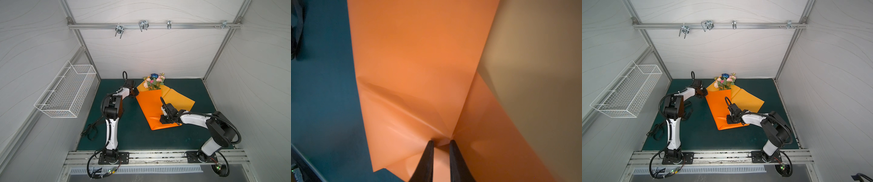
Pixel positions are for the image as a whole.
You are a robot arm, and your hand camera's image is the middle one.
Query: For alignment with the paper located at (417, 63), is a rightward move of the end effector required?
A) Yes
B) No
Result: B
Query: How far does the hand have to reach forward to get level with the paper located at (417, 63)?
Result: 0.027 meters.
